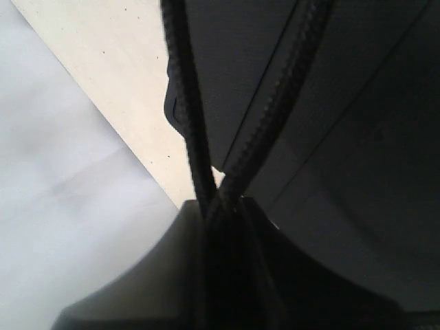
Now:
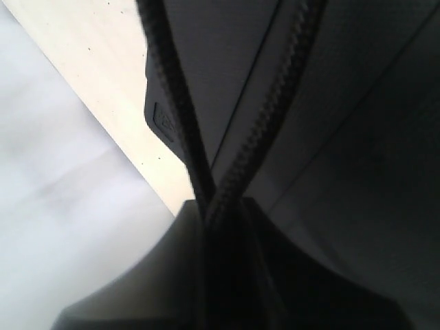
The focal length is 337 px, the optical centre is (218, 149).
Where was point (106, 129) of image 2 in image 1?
[115, 130]
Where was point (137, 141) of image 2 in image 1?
[146, 141]
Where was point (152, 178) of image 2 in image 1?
[161, 176]
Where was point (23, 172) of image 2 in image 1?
[37, 170]
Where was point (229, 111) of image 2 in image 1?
[248, 103]
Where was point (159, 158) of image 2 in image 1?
[168, 156]
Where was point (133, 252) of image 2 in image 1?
[142, 247]
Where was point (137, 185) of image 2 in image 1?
[146, 183]
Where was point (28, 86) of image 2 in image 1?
[41, 88]
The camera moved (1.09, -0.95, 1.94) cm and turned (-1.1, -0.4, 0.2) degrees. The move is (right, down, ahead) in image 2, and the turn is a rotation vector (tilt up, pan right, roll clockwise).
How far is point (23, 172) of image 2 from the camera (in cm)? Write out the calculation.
Same point in image 1: (37, 170)
Lens distortion: small
Corrected for the turn = (37, 170) rotated by (1.1, 0.4, -0.2) degrees = (40, 164)
Shift in x = 40 - 23 = 17 px
Pixels from centre = 40 - 218 = -178 px
Depth = (focal length × move right - pixels from centre × move ahead) / shift = (337 × 1.09 - (-178) × 1.94) / 17 = (367.33 - (-345.32)) / 17 = 712.65 / 17 = 41.9 cm
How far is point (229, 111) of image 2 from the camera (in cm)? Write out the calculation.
Same point in image 1: (248, 103)
Lens distortion: small
Corrected for the turn = (248, 103) rotated by (1.1, 0.4, -0.2) degrees = (250, 96)
Shift in x = 250 - 229 = 21 px
Pixels from centre = 250 - 218 = 32 px
Depth = (focal length × move right - pixels from centre × move ahead) / shift = (337 × 1.09 - 32 × 1.94) / 21 = (367.33 - 62.08) / 21 = 305.25 / 21 = 14.5 cm
